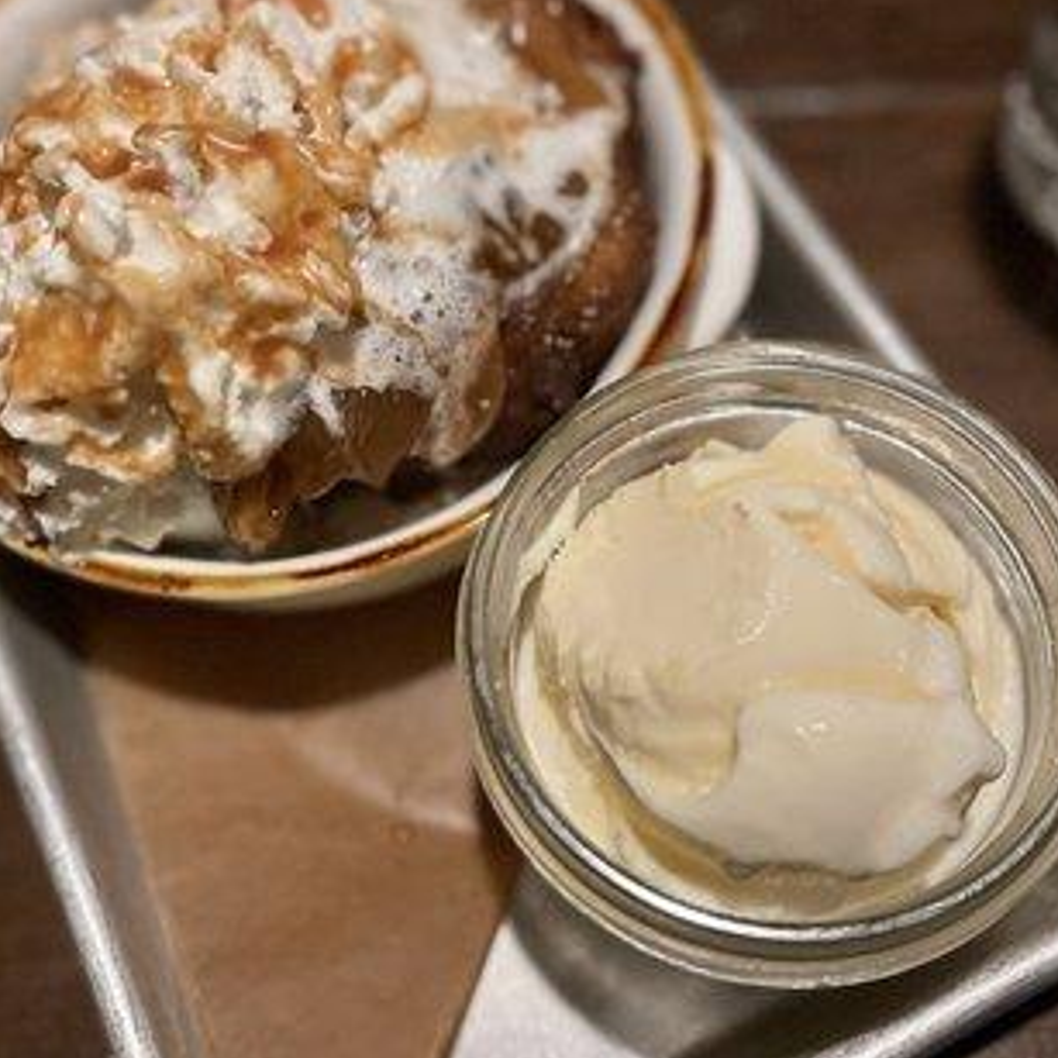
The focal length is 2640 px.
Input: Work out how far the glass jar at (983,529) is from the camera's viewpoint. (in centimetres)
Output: I'd say 38.9 centimetres.
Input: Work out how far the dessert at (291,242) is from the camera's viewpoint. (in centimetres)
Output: I'd say 36.8 centimetres.
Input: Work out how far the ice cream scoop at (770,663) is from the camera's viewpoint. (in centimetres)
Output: I'd say 35.6 centimetres.
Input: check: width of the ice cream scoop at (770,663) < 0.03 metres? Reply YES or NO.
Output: NO
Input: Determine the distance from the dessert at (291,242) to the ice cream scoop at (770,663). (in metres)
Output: Approximately 0.088 metres.
